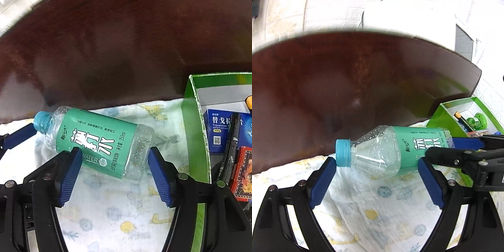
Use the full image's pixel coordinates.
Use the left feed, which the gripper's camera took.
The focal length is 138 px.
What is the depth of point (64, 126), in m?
0.126
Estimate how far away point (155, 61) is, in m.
0.111
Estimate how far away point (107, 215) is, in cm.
13.9
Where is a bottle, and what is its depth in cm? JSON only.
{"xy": [98, 142], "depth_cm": 11.3}
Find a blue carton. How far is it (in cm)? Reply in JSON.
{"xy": [221, 131], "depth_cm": 12.6}
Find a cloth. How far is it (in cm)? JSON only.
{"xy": [116, 207], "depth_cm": 14.2}
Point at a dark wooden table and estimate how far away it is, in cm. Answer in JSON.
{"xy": [126, 45], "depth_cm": 9.9}
